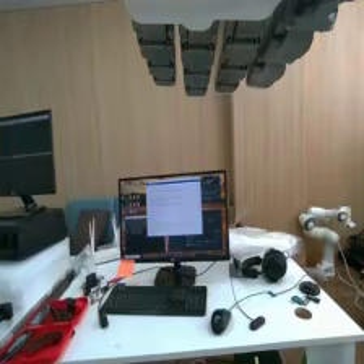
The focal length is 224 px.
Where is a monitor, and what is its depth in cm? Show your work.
Pixel: (174, 218)
Endpoints: (120, 224), (225, 218)
Size in the image = sqrt((225 - 120)**2 + (224 - 218)**2) = 105 px
Real size ~ 52.4 cm
Distance = focal length * real size / size in the image = 224 * 52.4 / 105 = 111.8 cm
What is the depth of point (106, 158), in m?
2.84
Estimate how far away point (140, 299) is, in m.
0.96
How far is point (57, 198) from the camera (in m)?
2.87
